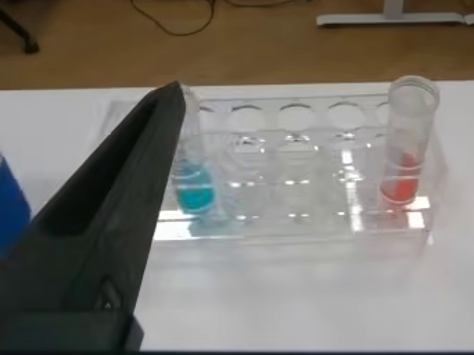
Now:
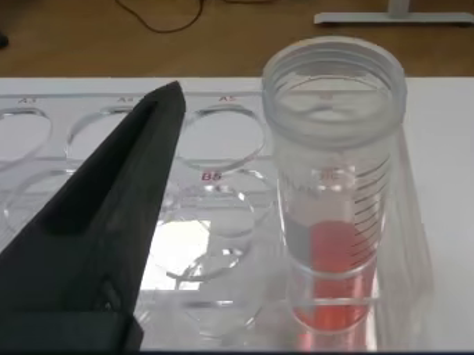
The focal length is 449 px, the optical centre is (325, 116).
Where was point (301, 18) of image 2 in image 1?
[303, 20]
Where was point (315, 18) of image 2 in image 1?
[317, 20]
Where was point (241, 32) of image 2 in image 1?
[251, 34]
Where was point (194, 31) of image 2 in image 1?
[208, 34]
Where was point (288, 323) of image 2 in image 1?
[374, 211]
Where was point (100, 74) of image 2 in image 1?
[127, 75]
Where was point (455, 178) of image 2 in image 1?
[453, 141]
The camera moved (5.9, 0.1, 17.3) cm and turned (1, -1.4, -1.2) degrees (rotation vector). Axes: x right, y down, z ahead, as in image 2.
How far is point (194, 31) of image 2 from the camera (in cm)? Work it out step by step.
Match in image 1: (208, 34)
Lens distortion: small
With the camera's turn undone = (208, 34) rotated by (-1, 1.4, 1.2) degrees = (222, 40)
Shift in x = 222 - 194 = 28 px
Pixels from centre = 222 - 325 = -103 px
Depth = (focal length · move right - pixels from centre · move ahead) / shift = (449 · 5.9 - (-103) · 17.3) / 28 = (2649.1 - (-1781.9)) / 28 = 4431 / 28 = 158.2 cm
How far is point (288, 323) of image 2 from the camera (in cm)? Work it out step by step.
Match in image 1: (374, 211)
Lens distortion: small
With the camera's turn undone = (374, 211) rotated by (-1, 1.4, 1.2) degrees = (383, 221)
Shift in y = 221 - 323 = -102 px
Pixels from centre = 221 - 116 = 105 px
Depth = (focal length · move down - pixels from centre · move ahead) / shift = (449 · 0.1 - 105 · 17.3) / (-102) = (44.9 - 1816.5) / (-102) = -1771.6 / (-102) = 17.4 cm
